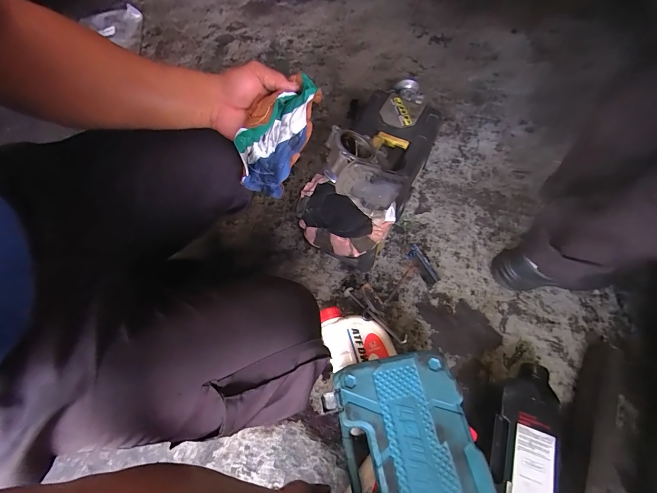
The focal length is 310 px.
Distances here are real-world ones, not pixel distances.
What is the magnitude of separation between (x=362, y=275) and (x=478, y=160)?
43.9 centimetres

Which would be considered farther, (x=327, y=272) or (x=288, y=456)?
(x=327, y=272)

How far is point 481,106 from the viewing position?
88.4cm

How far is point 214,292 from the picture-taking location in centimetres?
36.2

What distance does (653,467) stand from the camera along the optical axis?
52.1 centimetres

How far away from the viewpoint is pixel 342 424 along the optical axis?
484mm

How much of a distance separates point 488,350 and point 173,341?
57.2 cm

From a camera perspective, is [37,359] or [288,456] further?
[288,456]

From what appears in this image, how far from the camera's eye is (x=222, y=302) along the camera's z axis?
353 millimetres

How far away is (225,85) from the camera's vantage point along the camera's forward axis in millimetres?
389

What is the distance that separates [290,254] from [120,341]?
0.447 meters

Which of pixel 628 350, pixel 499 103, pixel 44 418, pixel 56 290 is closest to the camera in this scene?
pixel 44 418

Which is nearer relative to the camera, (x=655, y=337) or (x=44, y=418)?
(x=44, y=418)

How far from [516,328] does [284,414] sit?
0.513 meters

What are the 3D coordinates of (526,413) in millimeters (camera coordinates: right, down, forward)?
(325, 273, 514)

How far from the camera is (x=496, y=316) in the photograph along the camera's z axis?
647mm

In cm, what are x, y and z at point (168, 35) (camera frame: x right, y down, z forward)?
(-53.7, -70.4, 104.9)

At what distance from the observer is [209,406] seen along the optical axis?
12.17 inches

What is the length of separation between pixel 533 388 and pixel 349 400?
0.311 meters

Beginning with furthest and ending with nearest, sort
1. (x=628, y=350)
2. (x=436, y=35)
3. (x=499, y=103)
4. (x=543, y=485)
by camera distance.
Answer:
(x=436, y=35) > (x=499, y=103) > (x=628, y=350) > (x=543, y=485)

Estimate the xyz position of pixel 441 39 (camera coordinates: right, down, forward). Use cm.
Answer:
(36.6, -66.9, 101.6)

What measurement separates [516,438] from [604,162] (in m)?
0.601

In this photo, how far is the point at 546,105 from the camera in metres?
0.842
